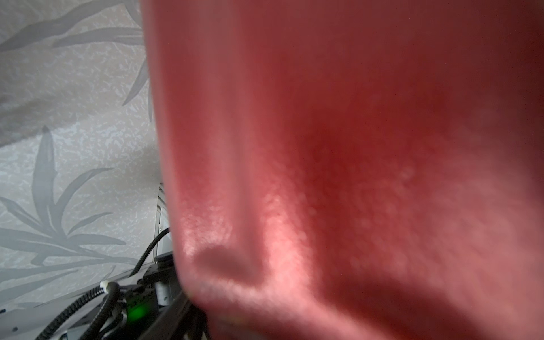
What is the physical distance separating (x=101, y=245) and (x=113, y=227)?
5.4 cm

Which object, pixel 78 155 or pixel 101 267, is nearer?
pixel 78 155

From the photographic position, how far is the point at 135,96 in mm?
501

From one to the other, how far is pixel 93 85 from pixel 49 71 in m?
0.067

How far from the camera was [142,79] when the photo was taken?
49.9cm

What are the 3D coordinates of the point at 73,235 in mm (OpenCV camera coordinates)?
(-506, 158, 502)

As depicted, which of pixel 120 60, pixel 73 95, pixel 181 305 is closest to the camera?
pixel 181 305

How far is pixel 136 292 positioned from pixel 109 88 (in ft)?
1.488

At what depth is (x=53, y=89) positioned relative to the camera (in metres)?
0.396

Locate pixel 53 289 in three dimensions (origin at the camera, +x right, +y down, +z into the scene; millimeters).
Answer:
(-565, 292, 506)

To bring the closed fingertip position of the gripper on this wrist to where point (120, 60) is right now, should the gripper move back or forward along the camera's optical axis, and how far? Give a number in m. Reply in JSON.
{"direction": "forward", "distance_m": 0.362}

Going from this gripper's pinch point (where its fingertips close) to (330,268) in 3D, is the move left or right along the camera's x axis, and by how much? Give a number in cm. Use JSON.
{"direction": "right", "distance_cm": 3.0}

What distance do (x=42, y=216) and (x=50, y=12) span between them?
405 millimetres

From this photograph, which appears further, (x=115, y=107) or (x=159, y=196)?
(x=159, y=196)

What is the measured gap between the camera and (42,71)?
14.87 inches

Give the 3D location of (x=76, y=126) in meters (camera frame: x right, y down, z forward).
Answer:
(-0.435, -0.097, 0.440)

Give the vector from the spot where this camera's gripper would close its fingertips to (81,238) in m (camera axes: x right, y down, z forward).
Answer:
(-0.500, 0.119, 0.422)

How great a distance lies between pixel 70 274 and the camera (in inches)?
20.64

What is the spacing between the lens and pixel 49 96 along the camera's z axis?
395 mm

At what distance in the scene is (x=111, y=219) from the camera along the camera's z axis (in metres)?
0.555

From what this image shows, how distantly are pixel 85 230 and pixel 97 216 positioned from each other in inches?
1.58

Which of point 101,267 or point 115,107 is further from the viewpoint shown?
point 101,267

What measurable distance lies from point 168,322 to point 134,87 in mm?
584

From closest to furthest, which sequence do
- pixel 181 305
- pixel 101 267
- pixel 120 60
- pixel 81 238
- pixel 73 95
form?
pixel 181 305 < pixel 73 95 < pixel 120 60 < pixel 81 238 < pixel 101 267

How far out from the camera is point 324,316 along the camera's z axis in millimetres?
84

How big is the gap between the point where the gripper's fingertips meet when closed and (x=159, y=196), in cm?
63.5

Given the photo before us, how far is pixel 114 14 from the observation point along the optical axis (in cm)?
42.4
